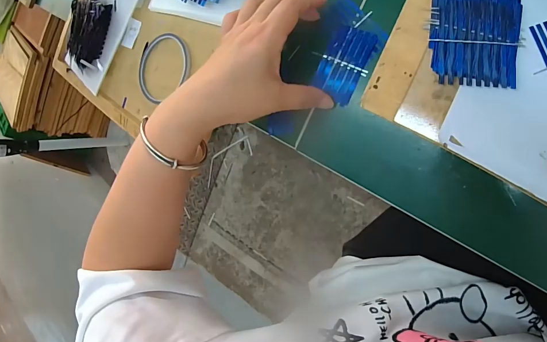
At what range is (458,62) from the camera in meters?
0.230

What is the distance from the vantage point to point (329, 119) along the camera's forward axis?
0.318m

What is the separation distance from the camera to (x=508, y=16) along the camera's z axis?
0.676 feet

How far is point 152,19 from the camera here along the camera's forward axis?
42.2 centimetres

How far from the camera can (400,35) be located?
0.255 meters

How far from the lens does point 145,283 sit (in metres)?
0.272

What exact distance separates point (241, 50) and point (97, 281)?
0.742 feet

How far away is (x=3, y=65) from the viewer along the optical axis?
1.315 metres

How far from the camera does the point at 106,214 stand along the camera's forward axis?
0.937 feet

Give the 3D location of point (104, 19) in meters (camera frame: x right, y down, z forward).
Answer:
(-0.251, -0.215, 0.439)

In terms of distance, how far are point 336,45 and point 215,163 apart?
3.523ft

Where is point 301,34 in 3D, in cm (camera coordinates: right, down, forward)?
(2.5, -13.1, 32.3)

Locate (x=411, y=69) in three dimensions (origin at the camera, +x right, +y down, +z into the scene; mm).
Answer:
(106, -79, 253)

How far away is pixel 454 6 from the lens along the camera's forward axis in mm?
226
